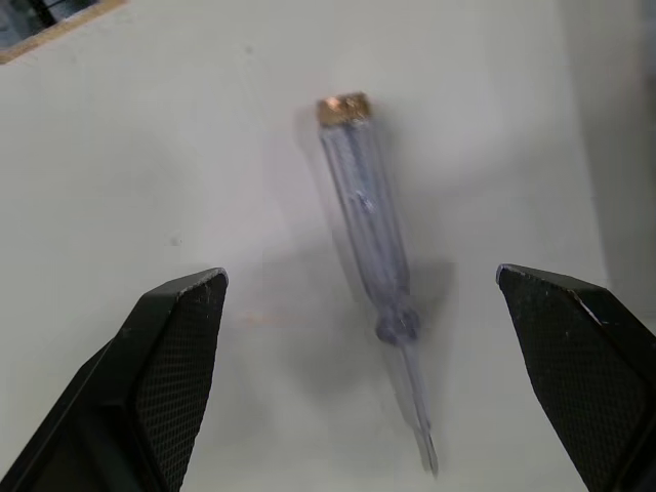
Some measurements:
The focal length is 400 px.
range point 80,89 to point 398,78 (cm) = 8
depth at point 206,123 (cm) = 10
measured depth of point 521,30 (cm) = 9
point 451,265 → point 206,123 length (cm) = 7
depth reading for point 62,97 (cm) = 9
